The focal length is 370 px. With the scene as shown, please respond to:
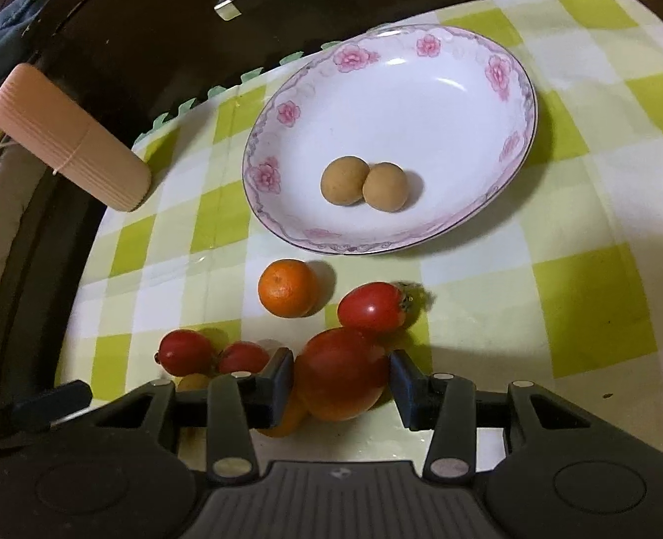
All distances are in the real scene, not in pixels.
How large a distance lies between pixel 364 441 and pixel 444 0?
0.345 meters

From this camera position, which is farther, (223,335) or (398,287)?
(223,335)

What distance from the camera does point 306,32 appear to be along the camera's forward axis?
29.9 centimetres

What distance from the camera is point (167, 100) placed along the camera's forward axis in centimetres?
37.3

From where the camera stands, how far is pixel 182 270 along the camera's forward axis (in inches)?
10.37

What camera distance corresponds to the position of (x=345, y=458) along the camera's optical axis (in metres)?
0.164

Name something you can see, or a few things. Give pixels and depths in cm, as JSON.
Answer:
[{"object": "white flowered plate", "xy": [263, 161], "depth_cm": 23.5}, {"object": "reddish-orange fruit", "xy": [340, 374], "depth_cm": 12.9}, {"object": "tall pink ribbed cylinder", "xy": [69, 136], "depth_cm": 24.0}]

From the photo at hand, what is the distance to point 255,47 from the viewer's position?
12.36 inches

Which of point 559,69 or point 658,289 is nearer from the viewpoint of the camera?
point 658,289

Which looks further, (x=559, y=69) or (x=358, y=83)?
(x=358, y=83)

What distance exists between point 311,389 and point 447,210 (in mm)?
109

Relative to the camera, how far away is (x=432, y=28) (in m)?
0.210

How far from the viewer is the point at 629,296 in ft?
0.435

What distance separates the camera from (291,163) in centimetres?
24.1

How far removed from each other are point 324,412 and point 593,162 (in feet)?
0.623

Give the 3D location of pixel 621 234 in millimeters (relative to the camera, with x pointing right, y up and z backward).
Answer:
(145, 18, -144)

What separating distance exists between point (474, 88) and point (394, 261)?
12.4 centimetres

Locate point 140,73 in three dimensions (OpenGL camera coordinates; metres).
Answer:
(-0.217, 0.220, -0.334)
